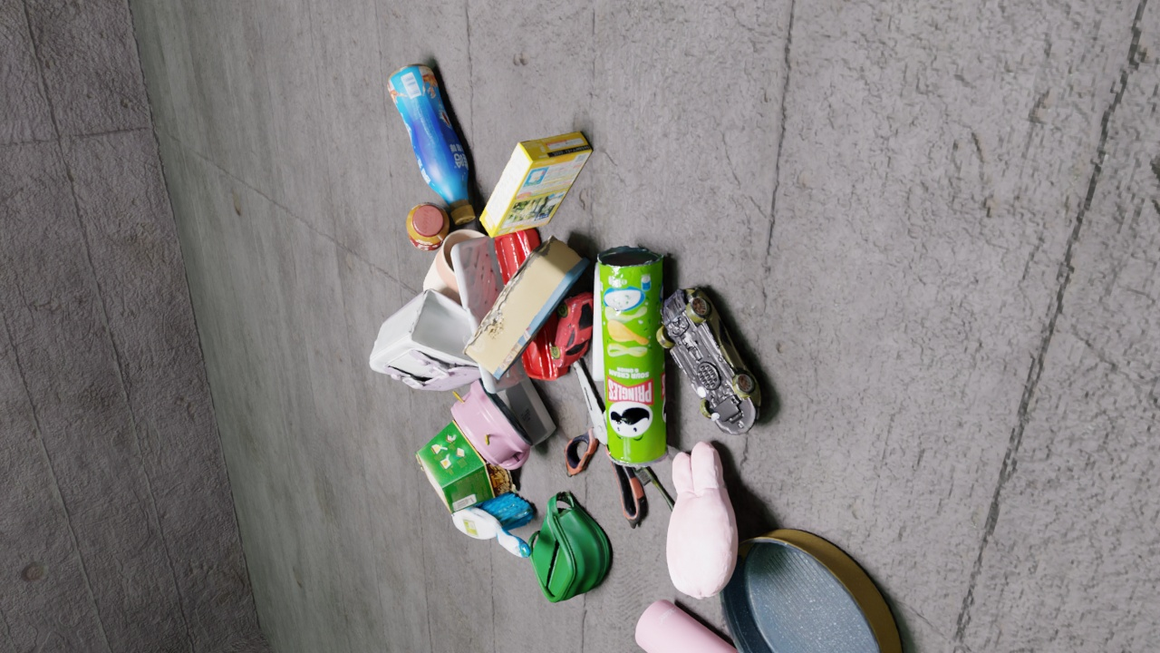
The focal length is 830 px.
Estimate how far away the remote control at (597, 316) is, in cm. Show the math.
Opposite edges: (595, 263), (598, 382)
Physical size across the view ≈ 13.7 cm
Size in pixels = √((598 − 595)² + (382 − 263)²) = 119 px
Distance from the camera = focal length × physical size / size in pixels = 830 × 13.7 / 119 = 95.6 cm
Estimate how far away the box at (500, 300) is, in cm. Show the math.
Opposite edges: (493, 239), (495, 390)
Physical size across the view ≈ 19.3 cm
Size in pixels = √((495 − 493)² + (390 − 239)²) = 151 px
Distance from the camera = focal length × physical size / size in pixels = 830 × 19.3 / 151 = 106.1 cm
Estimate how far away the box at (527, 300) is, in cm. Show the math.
Opposite edges: (569, 246), (478, 366)
Physical size across the view ≈ 17.7 cm
Size in pixels = √((569 − 478)² + (366 − 246)²) = 151 px
Distance from the camera = focal length × physical size / size in pixels = 830 × 17.7 / 151 = 97.3 cm
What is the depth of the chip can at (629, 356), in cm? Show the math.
Opposite edges: (626, 245), (630, 466)
Physical size across the view ≈ 24.1 cm
Size in pixels = √((630 − 626)² + (466 − 245)²) = 221 px
Distance from the camera = focal length × physical size / size in pixels = 830 × 24.1 / 221 = 90.5 cm
